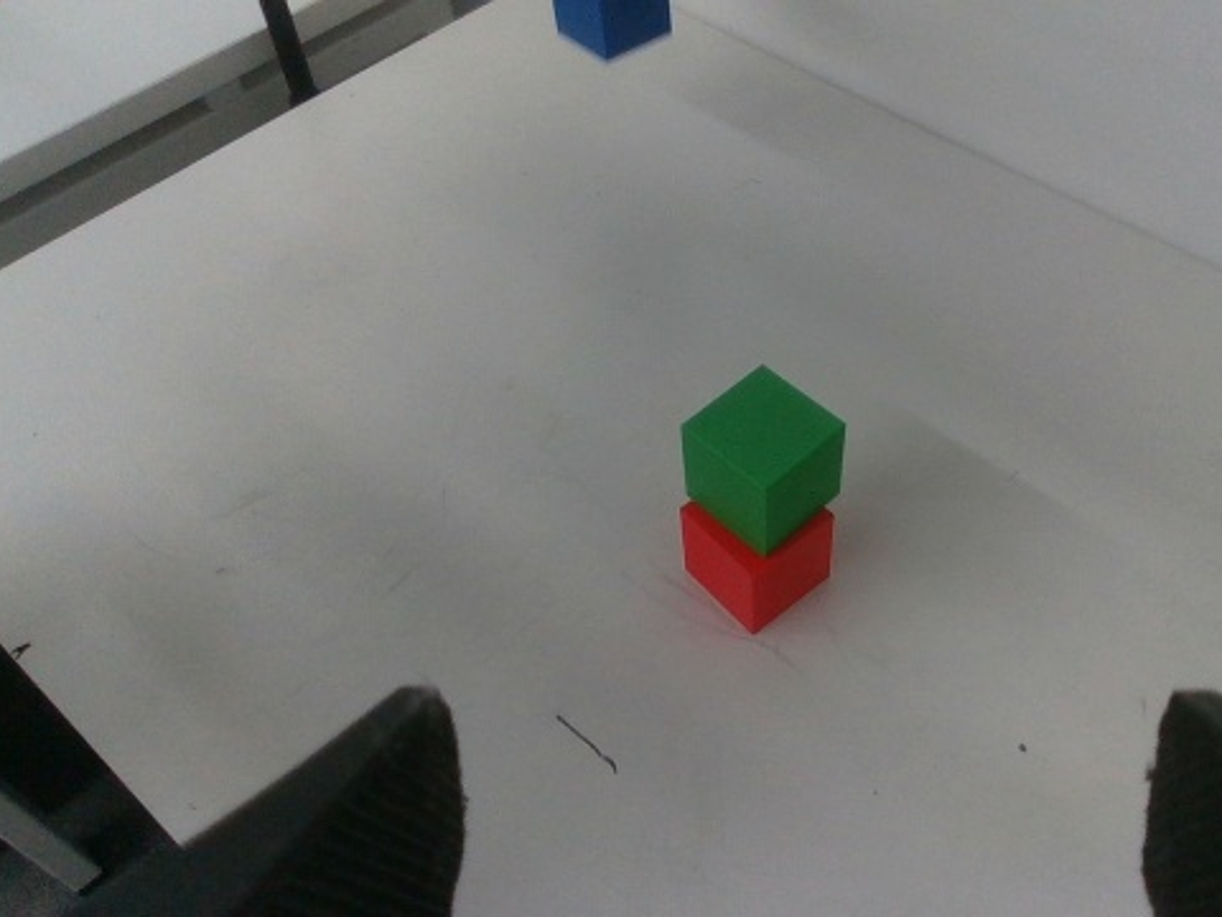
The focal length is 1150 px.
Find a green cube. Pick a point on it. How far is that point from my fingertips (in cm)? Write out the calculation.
Where the fingertips would meet: at (799, 775), depth ≈ 11.9 cm
Green cube: at (759, 436), depth ≈ 47.2 cm
Ahead = object depth - fingertip depth = 47.2 - 11.9 = 35.3 cm
Right of the fingertips ≈ 0.5 cm
Down from the fingertips ≈ -4.3 cm
Distance = √(ahead² + right² + down²) = √(35.3² + 0.5² + (-4.3)²) = 35.6 cm
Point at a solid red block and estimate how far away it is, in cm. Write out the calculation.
Position in the image: (754, 584)
Edges: (685, 565), (827, 573)
Apparent span = √((827 - 685)² + (573 - 565)²) = 142 px
True span ≈ 6.7 cm
Depth = focal length × true span / apparent span = 1150 × 6.7 / 142 = 54.3 cm
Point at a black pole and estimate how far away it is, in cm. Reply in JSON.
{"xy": [301, 64], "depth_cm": 87.0}
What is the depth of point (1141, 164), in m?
0.70
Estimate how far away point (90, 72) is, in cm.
81.9
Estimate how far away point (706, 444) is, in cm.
47.3
